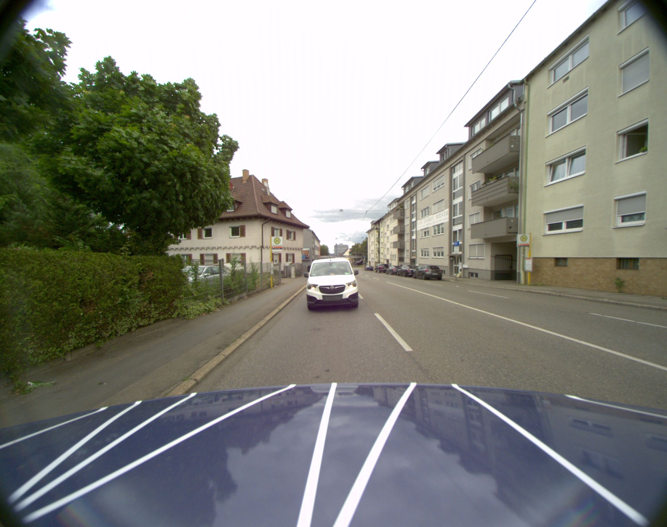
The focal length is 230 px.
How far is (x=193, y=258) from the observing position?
27.0 meters

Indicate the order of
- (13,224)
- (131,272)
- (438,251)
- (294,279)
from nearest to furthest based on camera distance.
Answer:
(131,272)
(13,224)
(294,279)
(438,251)

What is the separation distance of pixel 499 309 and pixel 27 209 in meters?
14.7

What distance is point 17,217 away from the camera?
6547mm

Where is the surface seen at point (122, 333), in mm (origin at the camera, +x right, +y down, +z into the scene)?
(-3968, 1263, 4387)

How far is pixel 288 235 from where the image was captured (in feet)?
94.6

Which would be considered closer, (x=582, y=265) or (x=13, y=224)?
(x=13, y=224)

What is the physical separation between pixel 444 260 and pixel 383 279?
8.60m

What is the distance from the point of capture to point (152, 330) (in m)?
5.19

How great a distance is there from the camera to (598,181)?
443 inches

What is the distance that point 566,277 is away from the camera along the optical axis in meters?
12.8

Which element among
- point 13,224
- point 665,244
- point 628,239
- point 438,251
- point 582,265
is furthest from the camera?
point 438,251

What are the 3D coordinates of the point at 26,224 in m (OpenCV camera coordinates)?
(-7.28, -0.98, 5.54)

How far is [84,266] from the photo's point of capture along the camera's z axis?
3.76 meters

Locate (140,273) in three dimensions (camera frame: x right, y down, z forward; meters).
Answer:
(-3.98, 0.15, 4.79)

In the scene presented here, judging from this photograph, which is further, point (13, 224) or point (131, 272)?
point (13, 224)

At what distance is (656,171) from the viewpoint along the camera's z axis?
9.22 m

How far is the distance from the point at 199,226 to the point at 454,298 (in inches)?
412

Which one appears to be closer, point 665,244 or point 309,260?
point 665,244

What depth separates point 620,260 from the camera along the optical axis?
10553 millimetres

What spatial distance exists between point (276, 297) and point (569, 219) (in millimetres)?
16247

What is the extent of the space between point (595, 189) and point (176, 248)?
1791 centimetres

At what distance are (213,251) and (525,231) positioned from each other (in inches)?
1102
